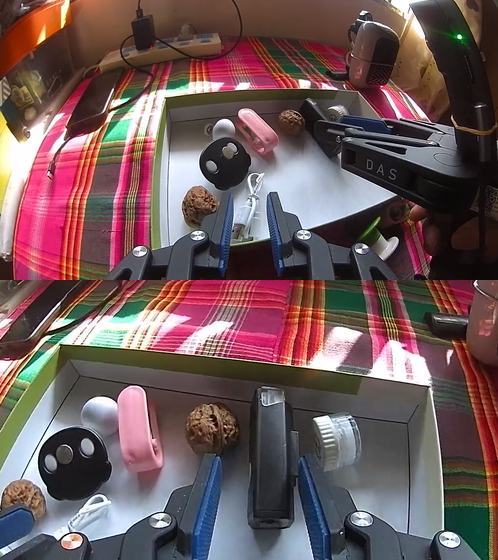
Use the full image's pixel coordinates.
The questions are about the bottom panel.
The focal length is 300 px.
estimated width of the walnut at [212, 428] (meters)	0.03
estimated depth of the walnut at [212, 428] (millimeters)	143
